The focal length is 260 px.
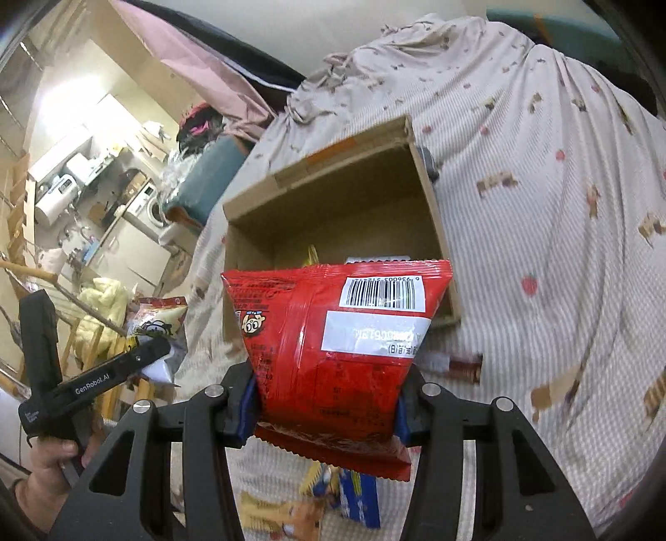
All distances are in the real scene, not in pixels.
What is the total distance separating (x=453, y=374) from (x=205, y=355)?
0.443 m

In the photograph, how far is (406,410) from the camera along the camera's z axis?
71 millimetres

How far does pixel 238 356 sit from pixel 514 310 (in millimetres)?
396

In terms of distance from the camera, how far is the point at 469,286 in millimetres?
261

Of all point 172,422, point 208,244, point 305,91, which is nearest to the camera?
point 172,422

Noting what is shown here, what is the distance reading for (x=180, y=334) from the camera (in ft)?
0.692

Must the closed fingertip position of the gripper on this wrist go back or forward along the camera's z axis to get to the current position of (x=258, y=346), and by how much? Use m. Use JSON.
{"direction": "back", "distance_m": 0.037}

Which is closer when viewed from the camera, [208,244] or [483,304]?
[483,304]

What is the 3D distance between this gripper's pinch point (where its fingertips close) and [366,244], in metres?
0.237

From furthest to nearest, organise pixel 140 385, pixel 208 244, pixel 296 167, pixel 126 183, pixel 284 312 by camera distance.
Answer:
1. pixel 126 183
2. pixel 140 385
3. pixel 208 244
4. pixel 296 167
5. pixel 284 312

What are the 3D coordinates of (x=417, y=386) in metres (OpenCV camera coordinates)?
(0.034, 0.040, 0.081)

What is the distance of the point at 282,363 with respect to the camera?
0.087m

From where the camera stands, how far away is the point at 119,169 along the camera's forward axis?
214.0 centimetres

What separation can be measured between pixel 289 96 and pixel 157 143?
2263 mm

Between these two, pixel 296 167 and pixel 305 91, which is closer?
pixel 296 167

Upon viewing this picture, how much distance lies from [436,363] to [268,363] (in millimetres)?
197

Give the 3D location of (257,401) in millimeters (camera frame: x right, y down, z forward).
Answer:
(-25, 47, 86)

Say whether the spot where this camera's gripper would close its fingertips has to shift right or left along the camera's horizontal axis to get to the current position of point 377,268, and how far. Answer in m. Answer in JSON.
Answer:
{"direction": "right", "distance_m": 0.020}

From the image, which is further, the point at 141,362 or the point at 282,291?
the point at 141,362

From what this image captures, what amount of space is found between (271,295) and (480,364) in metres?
0.205

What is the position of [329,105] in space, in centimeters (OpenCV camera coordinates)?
(2.7, -65.3, 82.1)

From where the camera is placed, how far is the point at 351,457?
0.093 metres

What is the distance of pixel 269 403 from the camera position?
0.085 metres

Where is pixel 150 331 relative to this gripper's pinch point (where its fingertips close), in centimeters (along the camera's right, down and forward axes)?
(-16.0, 1.4, 6.4)

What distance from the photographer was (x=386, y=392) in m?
0.077

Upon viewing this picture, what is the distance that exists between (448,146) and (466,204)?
6.23 inches

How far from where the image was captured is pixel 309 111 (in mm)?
869
